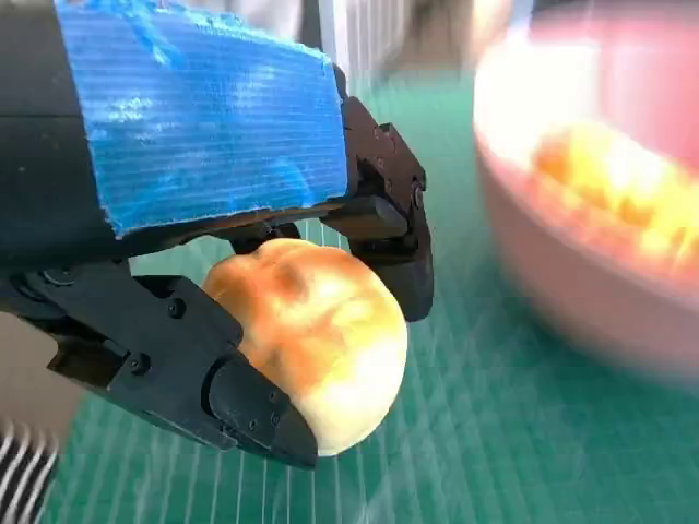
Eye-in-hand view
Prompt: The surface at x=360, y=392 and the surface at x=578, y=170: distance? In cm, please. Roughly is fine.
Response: Roughly 16 centimetres

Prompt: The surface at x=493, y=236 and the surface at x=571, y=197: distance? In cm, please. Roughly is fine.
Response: Roughly 8 centimetres

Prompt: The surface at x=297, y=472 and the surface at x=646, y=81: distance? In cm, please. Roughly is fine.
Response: Roughly 29 centimetres

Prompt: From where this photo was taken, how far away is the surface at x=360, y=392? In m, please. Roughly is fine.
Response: Roughly 0.11 metres

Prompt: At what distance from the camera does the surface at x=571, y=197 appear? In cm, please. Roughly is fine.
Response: Roughly 20 centimetres

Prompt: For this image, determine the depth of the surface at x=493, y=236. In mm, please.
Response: Roughly 276 millimetres

